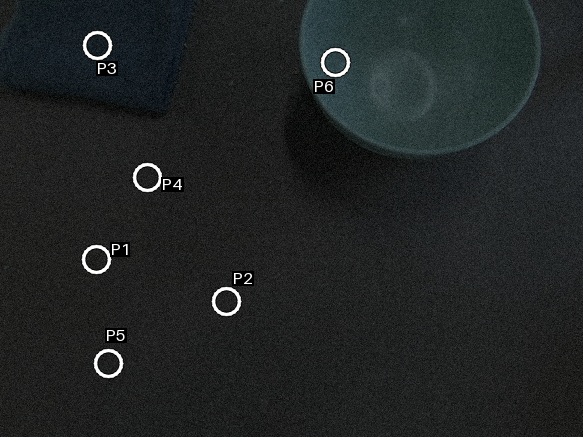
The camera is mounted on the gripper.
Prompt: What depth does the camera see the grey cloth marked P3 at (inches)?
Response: Approx. 11.4 inches

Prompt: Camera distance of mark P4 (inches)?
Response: Approx. 11.3 inches

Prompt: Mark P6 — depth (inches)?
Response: Approx. 10.8 inches

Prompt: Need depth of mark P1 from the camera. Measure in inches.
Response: Approx. 10.9 inches

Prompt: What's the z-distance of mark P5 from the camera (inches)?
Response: Approx. 10.5 inches

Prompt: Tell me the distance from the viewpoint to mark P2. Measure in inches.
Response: Approx. 10.7 inches

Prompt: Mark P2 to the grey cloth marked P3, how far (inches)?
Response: Approx. 7.8 inches

